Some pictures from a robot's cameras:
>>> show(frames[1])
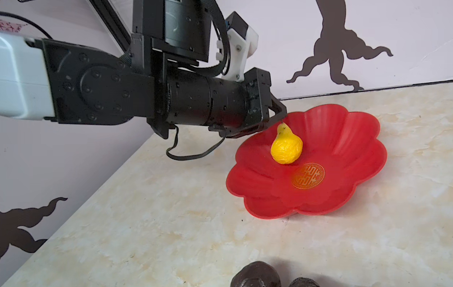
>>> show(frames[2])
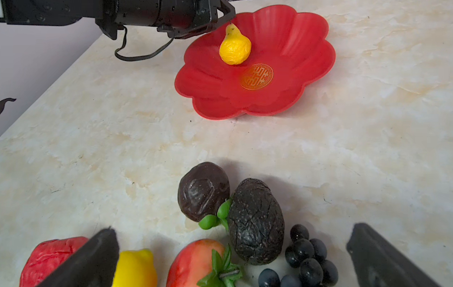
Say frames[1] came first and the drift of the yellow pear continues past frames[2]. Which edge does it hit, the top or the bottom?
the top

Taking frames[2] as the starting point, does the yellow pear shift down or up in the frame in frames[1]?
down

